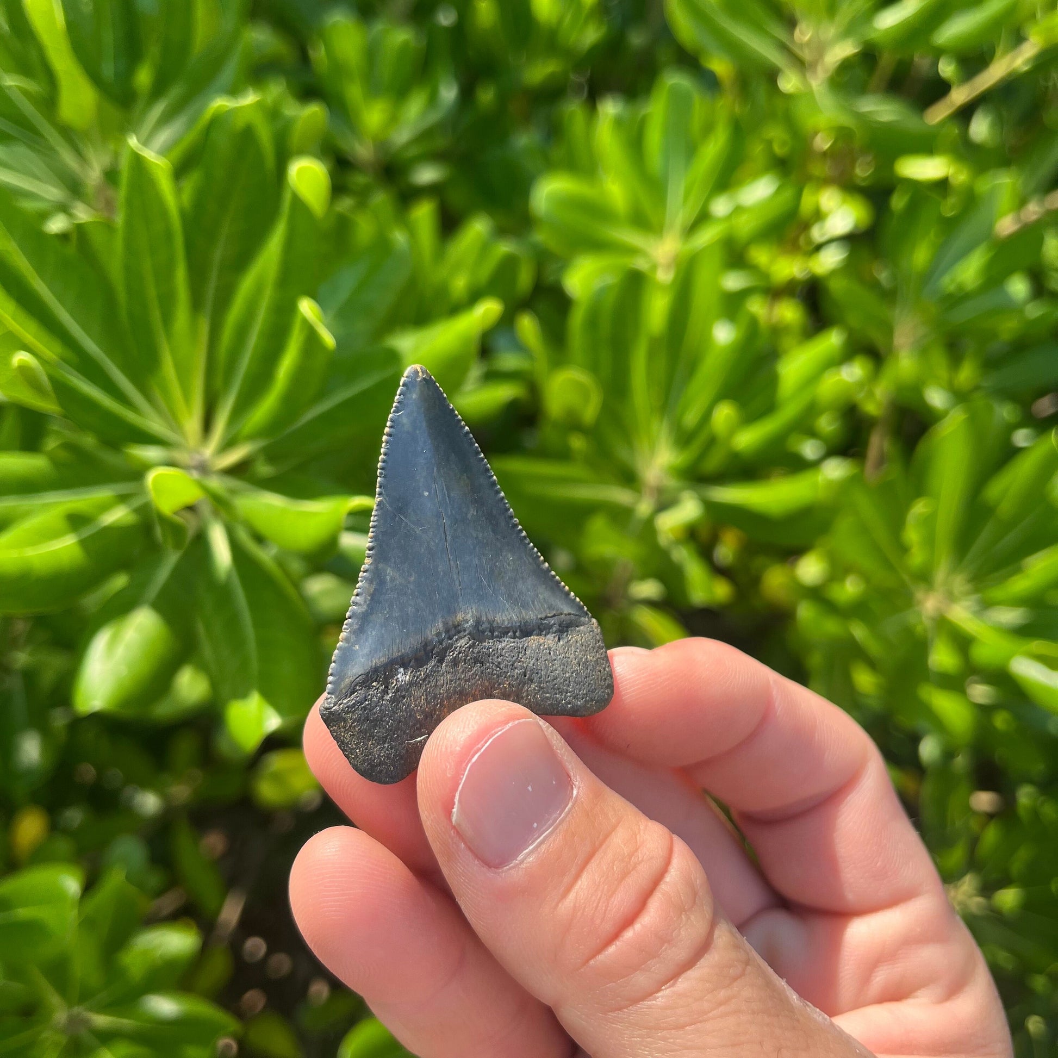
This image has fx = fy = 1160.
I'd like the distance from the camera to the green leaf @ (x=270, y=297). Give it in m. Return JSON.
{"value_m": 0.215}

